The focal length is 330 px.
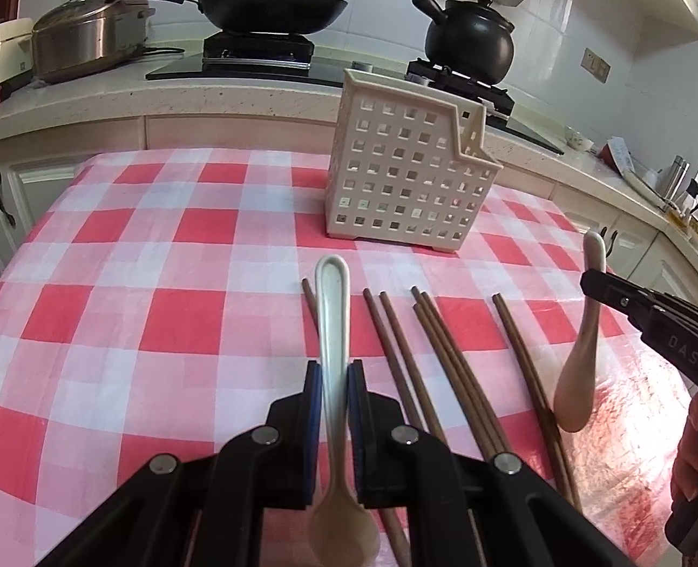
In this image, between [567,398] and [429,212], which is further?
[429,212]

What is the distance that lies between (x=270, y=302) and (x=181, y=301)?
6.6cm

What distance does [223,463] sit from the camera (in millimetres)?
63

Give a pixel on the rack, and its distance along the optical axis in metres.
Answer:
(407, 173), 0.267 metres

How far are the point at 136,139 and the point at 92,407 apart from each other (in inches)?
15.95

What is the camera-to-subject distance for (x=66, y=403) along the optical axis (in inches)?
5.47

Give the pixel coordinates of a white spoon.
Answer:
(334, 313)

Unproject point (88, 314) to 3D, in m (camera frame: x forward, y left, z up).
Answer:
(0.188, 0.189, -0.022)

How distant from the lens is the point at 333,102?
1.284 feet

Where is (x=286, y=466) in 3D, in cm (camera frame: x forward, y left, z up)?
(6.9, 1.4, -4.3)

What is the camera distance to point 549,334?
27.8 cm

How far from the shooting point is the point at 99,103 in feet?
1.025

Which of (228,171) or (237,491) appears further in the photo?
(228,171)

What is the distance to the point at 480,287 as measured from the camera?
305 mm

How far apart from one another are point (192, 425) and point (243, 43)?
0.626 meters

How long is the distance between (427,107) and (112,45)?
705 mm

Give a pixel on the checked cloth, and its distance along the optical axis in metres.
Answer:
[132,281], 0.221 metres

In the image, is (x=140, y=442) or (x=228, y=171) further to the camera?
(x=228, y=171)

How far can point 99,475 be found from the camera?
11.9 centimetres

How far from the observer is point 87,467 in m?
0.118
